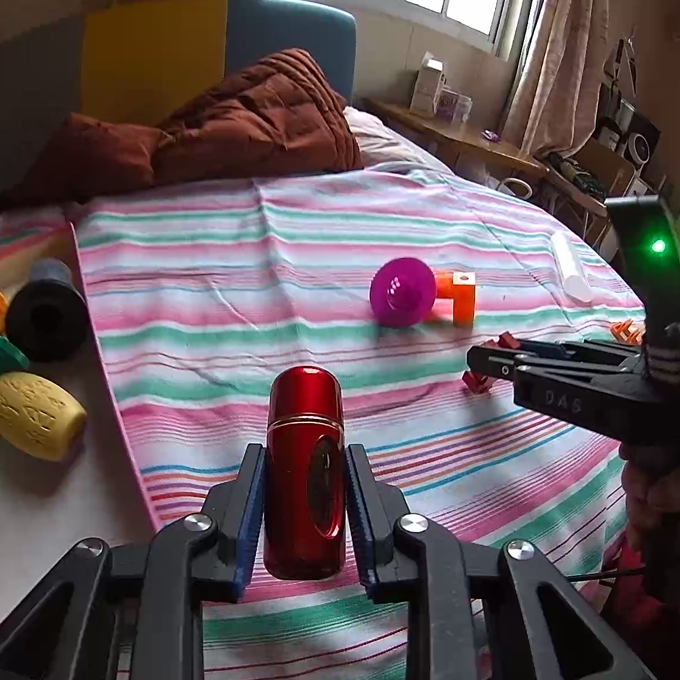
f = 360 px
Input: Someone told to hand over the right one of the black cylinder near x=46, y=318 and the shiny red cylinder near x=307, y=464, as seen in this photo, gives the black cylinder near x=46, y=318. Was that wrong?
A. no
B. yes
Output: B
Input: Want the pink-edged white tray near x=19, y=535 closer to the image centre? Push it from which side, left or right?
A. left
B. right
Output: A
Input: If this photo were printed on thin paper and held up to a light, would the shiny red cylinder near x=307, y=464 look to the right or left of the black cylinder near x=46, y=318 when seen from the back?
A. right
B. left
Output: B
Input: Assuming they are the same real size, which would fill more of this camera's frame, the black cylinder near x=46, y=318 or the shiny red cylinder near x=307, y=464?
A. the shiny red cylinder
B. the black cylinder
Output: A
